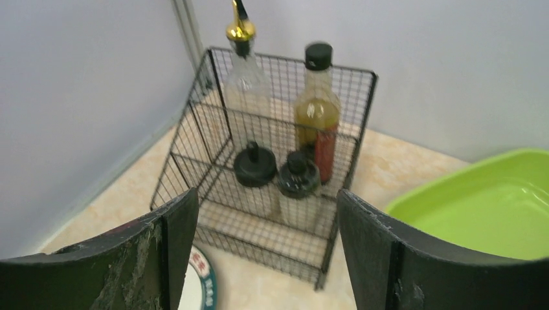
If I drew a straight line from the point at (92, 45) to the point at (325, 216), how long would it be, in centimetres? Tell me briefly.
=> About 53.1 cm.
Under 70 cm from the camera, the point at (329, 110)?
=> yes
How far from the camera would you say the point at (325, 216) is, in centimetres? Tell me briefly.
=> Close to 49.1 cm.
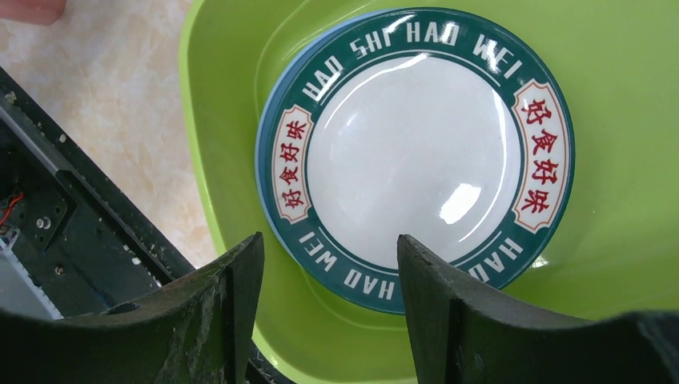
If I drew a straight line from the point at (403, 345) to the point at (505, 268), how long would it be, in centimetres? Tell me briefly.
=> About 7.9 cm.
Under 40 cm from the camera, the point at (468, 262)?
=> yes
How far from the camera would you say the point at (627, 108) is, in centimetres? Tell me briefly.
=> Close to 21.7 cm.
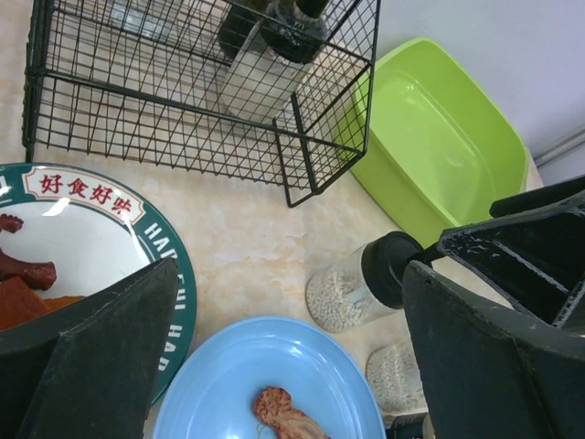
If I drew a straight line from the point at (441, 329) to the point at (489, 152), how long would it be, in centimetres? Tell me briefly.
=> About 69.0 cm.
Under 130 cm from the camera, the point at (551, 26)?
=> yes
How far from the camera would you say the point at (147, 396) is, in centimetres? Tell me briefly.
=> Close to 11.9 cm.
